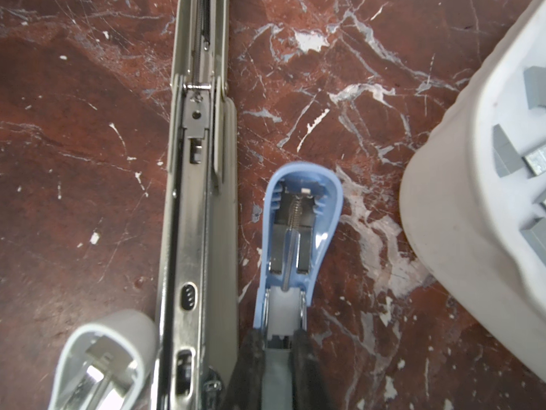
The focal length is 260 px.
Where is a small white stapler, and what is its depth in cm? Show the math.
Location: (103, 359)
Endpoints: (59, 357), (148, 379)
Size in the image = sqrt((148 - 59)**2 + (379 - 357)**2) = 92 px
Actual size ~ 3.0 cm
Depth = focal length * actual size / size in the image = 260 * 3.0 / 92 = 8.5 cm
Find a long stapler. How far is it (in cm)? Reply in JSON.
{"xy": [198, 200], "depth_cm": 10.7}
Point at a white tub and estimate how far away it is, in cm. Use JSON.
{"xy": [440, 208], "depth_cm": 10.0}
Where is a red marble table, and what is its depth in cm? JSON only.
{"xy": [36, 161], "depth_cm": 13.0}
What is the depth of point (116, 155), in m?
0.134
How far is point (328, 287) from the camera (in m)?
0.130
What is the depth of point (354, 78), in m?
0.159
